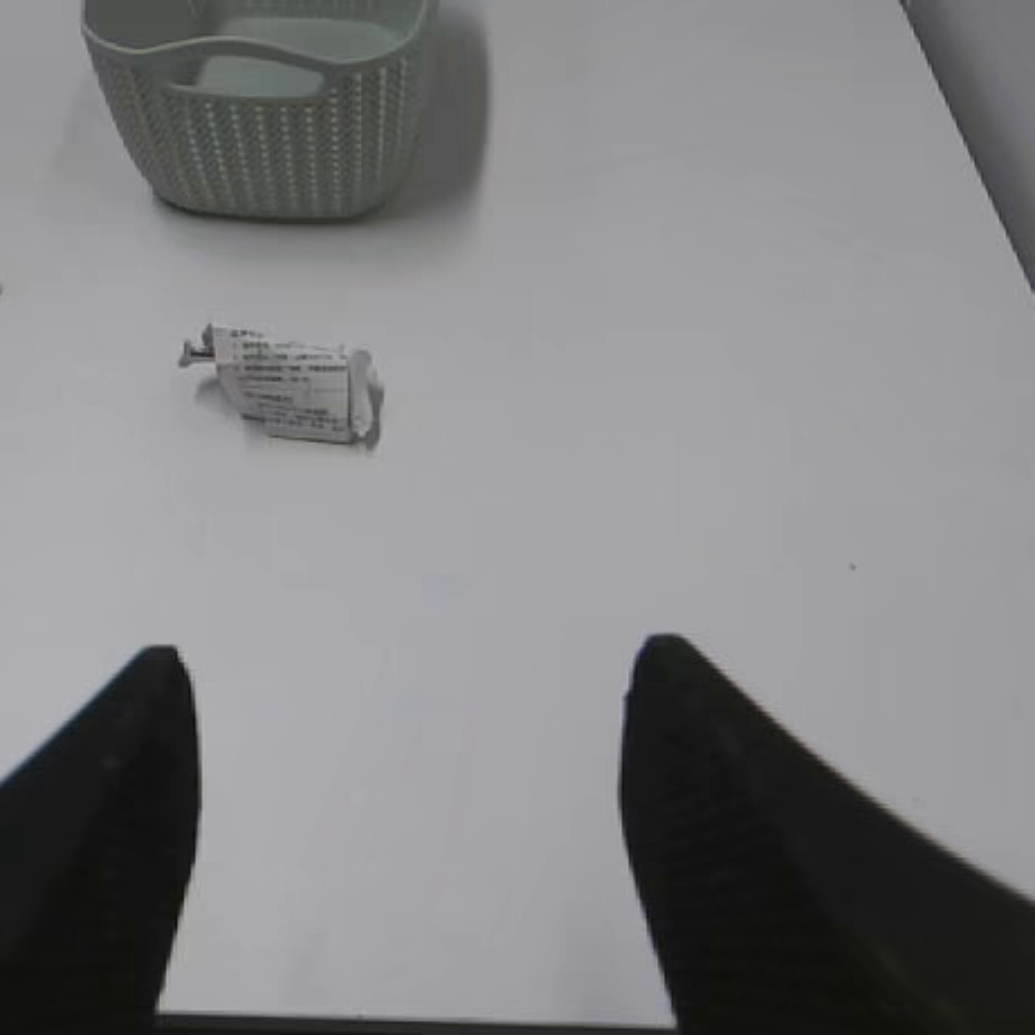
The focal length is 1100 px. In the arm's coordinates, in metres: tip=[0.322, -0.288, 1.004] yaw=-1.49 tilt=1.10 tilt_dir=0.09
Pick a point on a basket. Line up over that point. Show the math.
Basket: pixel (268, 102)
Spot straight below the gripper: below the image
Offset right in the image ~ -0.056 m
Offset up in the image ~ 0.363 m
Image right, in the arm's axes = (cos(yaw), sin(yaw)) = (cos(-1.49), sin(-1.49)) = (0.081, -0.997)
Image up, in the arm's axes = (-sin(yaw), cos(yaw)) = (0.997, 0.081)
Move = offset right * image right + offset up * image up = -0.056 * (0.081, -0.997) + 0.363 * (0.997, 0.081) = (0.357, 0.085) m
Goal = tip + move = (0.322, -0.288) + (0.357, 0.085) = (0.679, -0.203) m
Length of the move = sqrt(0.357**2 + 0.085**2) = 0.367 m
Lined up before the move (within 0.02 m)? 0.367 >= 0.02, so no
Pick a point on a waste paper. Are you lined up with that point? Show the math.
Waste paper: pixel (290, 382)
Spot straight below the gripper: below the image
Offset right in the image ~ -0.045 m
Offset up in the image ~ 0.243 m
Image right, in the arm's axes = (cos(yaw), sin(yaw)) = (cos(-1.49), sin(-1.49)) = (0.081, -0.997)
Image up, in the arm's axes = (-sin(yaw), cos(yaw)) = (0.997, 0.081)
Move = offset right * image right + offset up * image up = -0.045 * (0.081, -0.997) + 0.243 * (0.997, 0.081) = (0.239, 0.065) m
Goal = tip + move = (0.322, -0.288) + (0.239, 0.065) = (0.561, -0.223) m
Length of the move = sqrt(0.239**2 + 0.065**2) = 0.248 m
Lined up (within 0.02 m)? 0.248 >= 0.02, so no
